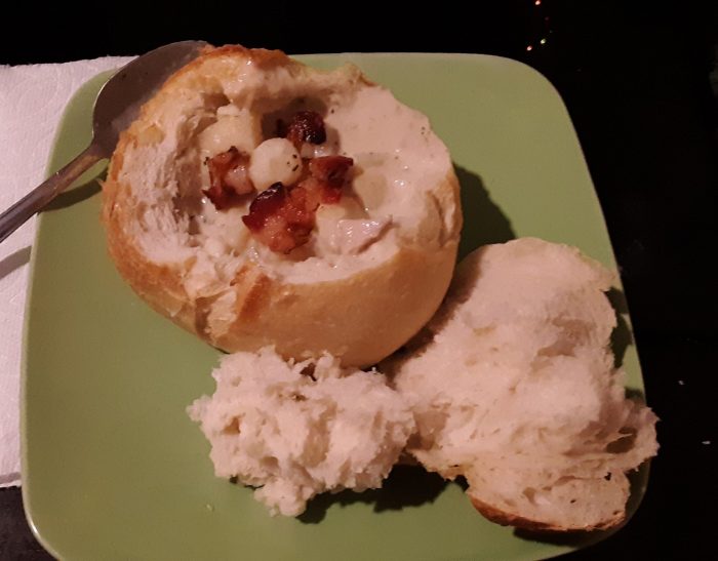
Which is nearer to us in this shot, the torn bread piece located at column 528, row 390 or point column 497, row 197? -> the torn bread piece located at column 528, row 390
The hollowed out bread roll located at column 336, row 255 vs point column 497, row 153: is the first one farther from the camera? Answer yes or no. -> no
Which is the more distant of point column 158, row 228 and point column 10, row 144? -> point column 10, row 144
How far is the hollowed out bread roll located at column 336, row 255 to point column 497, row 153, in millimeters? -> approx. 115 millimetres
